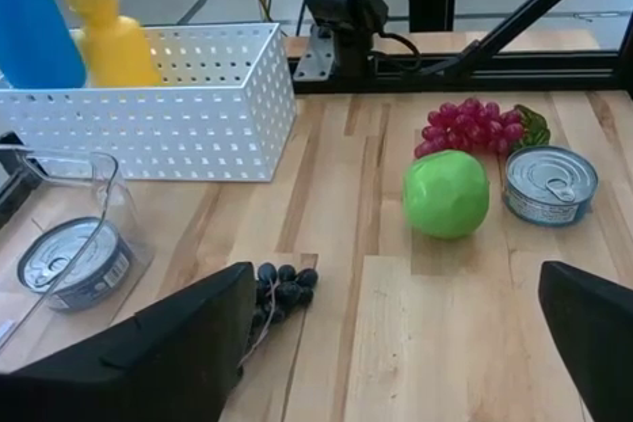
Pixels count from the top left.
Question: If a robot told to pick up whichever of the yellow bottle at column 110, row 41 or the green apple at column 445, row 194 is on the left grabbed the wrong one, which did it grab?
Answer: The green apple

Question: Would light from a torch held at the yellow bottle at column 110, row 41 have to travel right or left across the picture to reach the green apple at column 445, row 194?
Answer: Right

